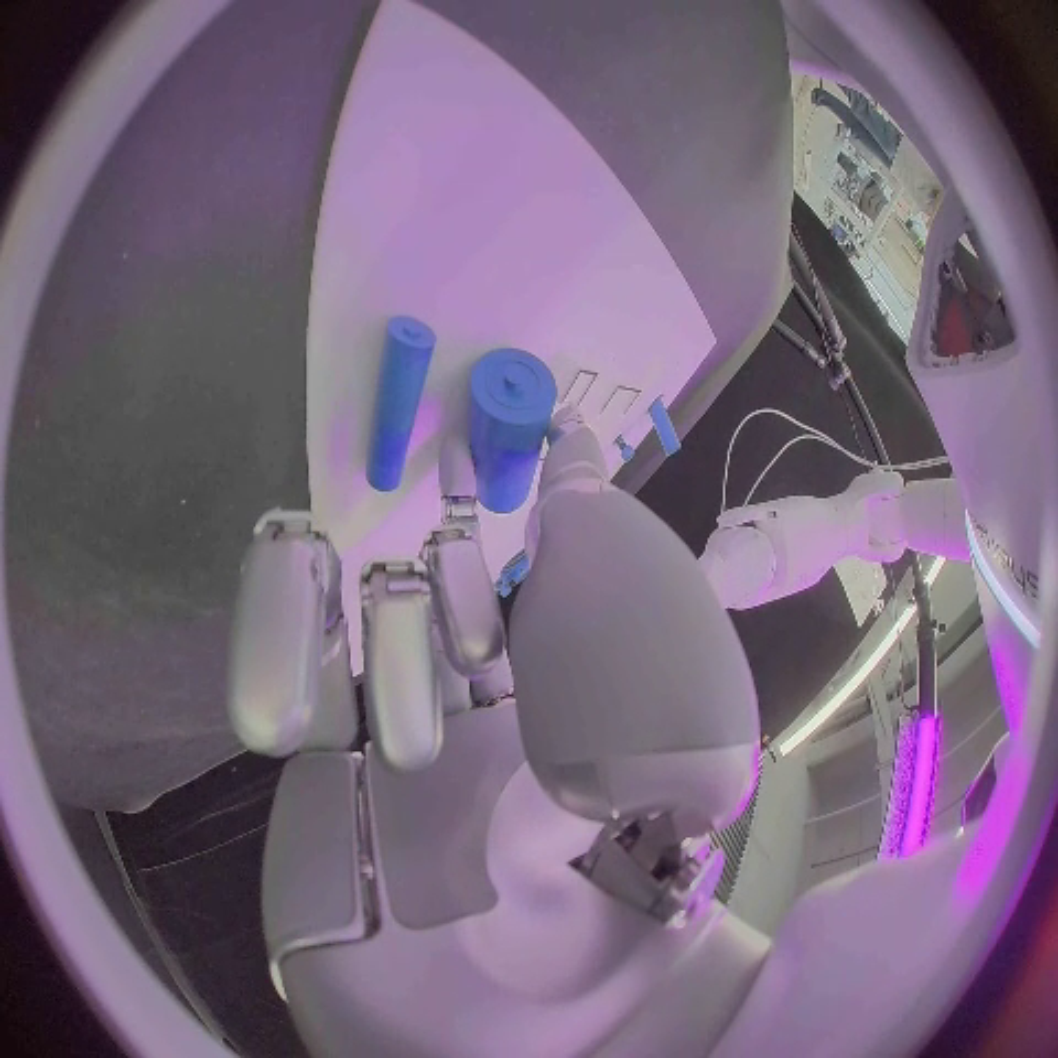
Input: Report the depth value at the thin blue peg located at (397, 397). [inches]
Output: 3.0 inches
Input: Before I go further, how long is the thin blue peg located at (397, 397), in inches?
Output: 1.9 inches
